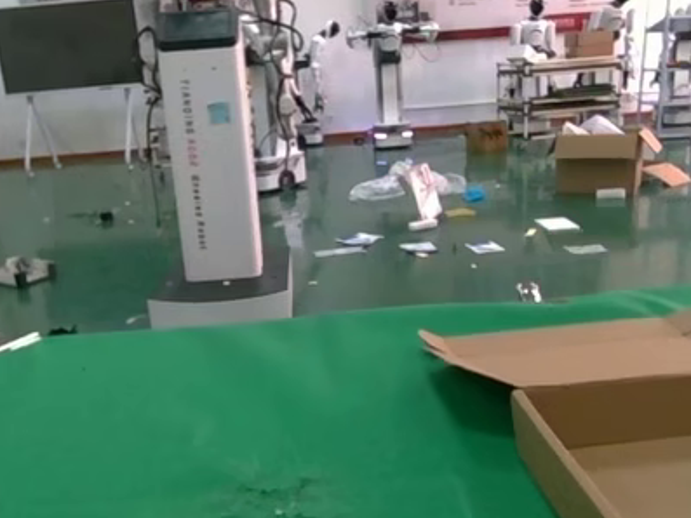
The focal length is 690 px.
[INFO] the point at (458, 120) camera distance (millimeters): 6545
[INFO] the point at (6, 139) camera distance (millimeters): 6368
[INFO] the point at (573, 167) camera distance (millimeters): 4485
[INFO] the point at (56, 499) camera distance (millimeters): 490
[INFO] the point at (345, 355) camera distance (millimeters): 700
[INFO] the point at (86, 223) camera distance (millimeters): 4554
